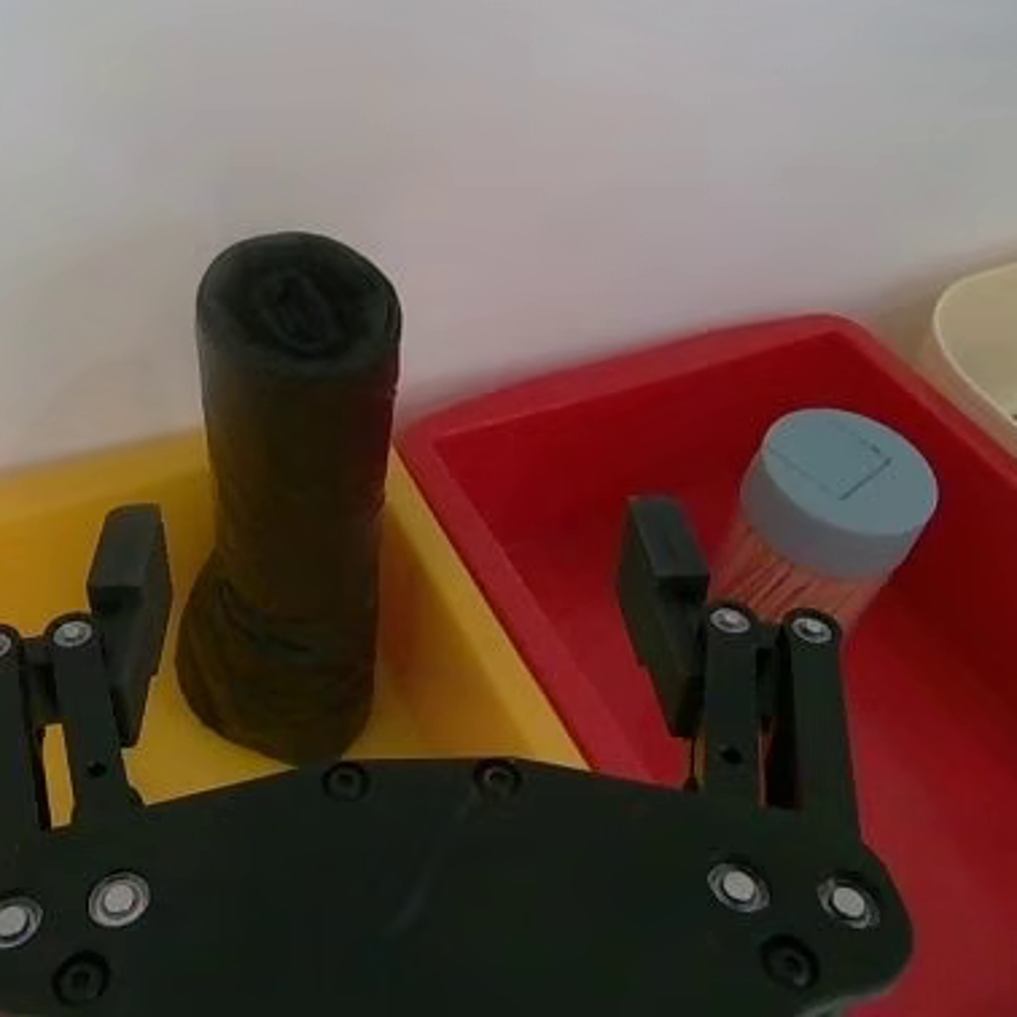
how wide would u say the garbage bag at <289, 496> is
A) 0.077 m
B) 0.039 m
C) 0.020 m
B
